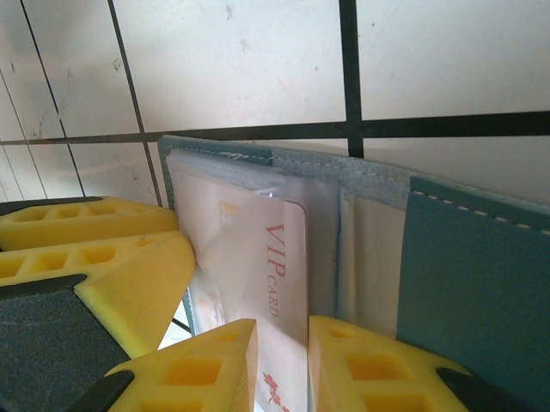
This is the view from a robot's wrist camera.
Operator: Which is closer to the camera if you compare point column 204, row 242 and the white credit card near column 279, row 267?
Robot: white credit card near column 279, row 267
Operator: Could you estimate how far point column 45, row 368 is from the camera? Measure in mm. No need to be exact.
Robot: 90
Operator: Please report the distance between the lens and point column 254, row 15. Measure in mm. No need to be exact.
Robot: 85
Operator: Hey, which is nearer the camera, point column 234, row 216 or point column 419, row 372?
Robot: point column 419, row 372
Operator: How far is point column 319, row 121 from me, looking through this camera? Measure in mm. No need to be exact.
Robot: 83
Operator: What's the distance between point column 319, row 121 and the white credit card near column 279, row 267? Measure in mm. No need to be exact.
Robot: 39
